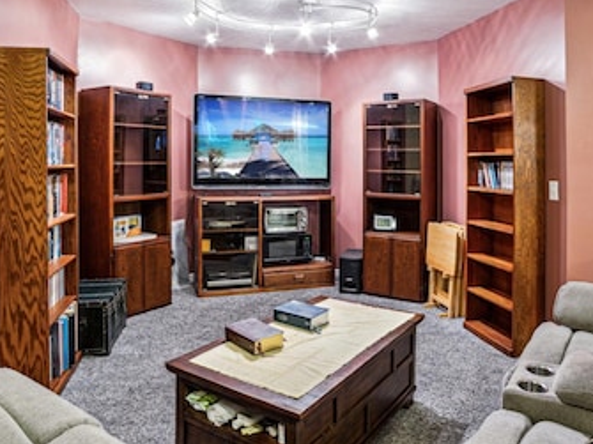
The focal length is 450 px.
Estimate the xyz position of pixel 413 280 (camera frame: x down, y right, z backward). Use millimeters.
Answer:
(541, 1147, -4418)

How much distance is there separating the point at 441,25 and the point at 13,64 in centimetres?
341

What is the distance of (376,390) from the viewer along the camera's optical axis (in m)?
2.26

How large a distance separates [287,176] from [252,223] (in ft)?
2.26

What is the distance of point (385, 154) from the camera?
467 cm

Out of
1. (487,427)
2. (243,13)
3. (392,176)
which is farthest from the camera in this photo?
(392,176)

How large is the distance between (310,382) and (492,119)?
8.27 ft

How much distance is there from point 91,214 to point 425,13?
10.9 ft

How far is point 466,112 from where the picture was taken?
3733mm

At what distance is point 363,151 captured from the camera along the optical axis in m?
4.63

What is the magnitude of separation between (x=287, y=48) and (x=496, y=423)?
4276 mm

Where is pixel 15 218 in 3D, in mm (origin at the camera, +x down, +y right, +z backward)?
(-37, -1469, -2495)

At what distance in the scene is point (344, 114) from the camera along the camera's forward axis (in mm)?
5083

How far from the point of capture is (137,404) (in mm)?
2690

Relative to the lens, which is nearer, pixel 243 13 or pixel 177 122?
pixel 243 13

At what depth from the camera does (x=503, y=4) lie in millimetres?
3383

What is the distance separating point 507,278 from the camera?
146 inches

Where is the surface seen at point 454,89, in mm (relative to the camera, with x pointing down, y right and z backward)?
(-1325, 1568, -4291)

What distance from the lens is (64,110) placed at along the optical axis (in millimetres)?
3072

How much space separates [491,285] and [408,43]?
2.61m

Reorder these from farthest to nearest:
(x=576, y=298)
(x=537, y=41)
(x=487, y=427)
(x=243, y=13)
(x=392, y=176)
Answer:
(x=392, y=176) → (x=243, y=13) → (x=537, y=41) → (x=576, y=298) → (x=487, y=427)

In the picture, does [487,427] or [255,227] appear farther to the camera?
[255,227]
